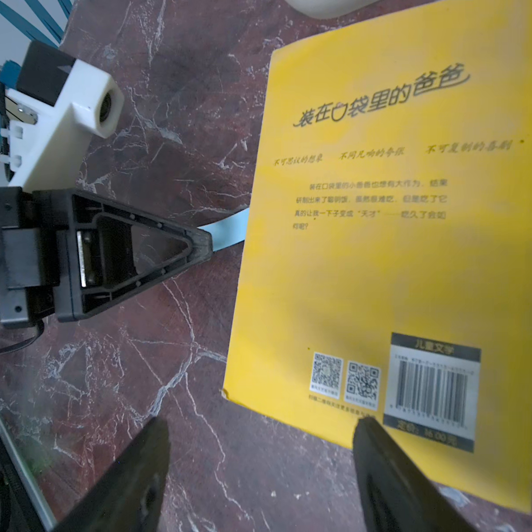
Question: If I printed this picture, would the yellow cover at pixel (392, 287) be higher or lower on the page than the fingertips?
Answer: Higher.

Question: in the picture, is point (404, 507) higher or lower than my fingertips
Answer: Lower.

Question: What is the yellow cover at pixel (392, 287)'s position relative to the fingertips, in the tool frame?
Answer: 6.2 cm to the right, 1.4 cm up, 6.0 cm forward.

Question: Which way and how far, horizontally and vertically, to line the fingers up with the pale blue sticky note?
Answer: 2.4 cm to the left, 1.2 cm up.

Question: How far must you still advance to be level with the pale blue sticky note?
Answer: 13.3 cm.

